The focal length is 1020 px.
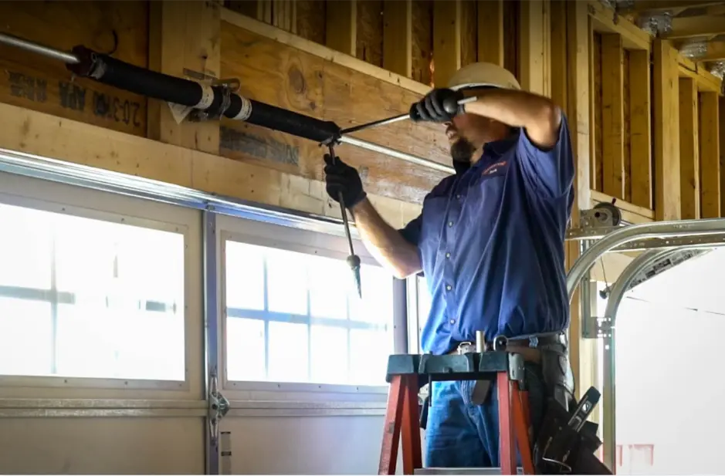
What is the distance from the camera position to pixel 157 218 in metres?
3.00

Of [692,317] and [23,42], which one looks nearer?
[23,42]

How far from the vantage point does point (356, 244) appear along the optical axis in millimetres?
3859

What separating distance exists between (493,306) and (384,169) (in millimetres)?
1160

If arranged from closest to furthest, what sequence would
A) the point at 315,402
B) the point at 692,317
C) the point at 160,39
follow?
the point at 160,39 < the point at 315,402 < the point at 692,317

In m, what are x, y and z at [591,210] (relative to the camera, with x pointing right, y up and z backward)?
(1.00, 0.12, -4.46)

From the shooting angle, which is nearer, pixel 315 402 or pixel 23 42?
pixel 23 42

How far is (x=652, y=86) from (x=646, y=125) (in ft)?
0.81

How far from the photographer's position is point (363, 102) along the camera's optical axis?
3.75m

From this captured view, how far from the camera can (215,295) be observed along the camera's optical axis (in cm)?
313

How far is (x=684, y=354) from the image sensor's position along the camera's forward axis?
18.3ft

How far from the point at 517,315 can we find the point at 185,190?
3.36ft

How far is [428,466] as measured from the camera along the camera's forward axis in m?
2.82

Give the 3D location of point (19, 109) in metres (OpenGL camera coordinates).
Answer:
(-0.85, 0.32, -2.54)

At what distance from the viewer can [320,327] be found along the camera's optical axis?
144 inches

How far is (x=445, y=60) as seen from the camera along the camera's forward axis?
4.33 metres

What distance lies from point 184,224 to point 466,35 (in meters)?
2.01

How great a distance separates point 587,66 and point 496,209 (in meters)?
2.47

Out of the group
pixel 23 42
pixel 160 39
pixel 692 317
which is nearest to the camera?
pixel 23 42

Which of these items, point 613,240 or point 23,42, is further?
point 613,240

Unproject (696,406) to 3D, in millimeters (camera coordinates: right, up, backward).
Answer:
(1848, -931, -5652)

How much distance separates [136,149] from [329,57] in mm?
1015

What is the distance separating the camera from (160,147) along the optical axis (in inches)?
114
